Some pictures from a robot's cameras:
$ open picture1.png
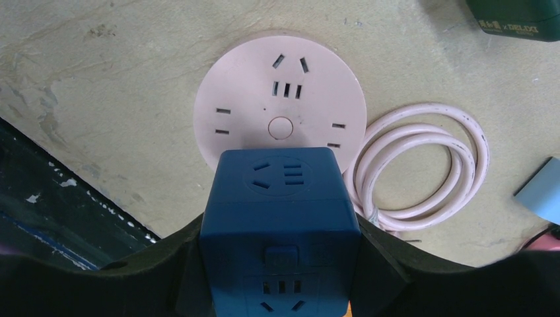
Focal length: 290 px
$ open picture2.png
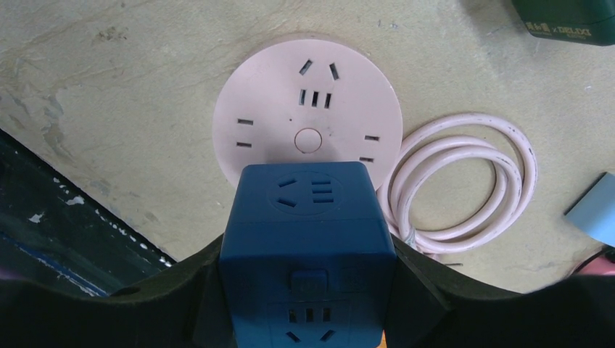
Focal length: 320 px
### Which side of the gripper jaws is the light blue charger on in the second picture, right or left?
right

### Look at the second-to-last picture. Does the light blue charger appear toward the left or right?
right

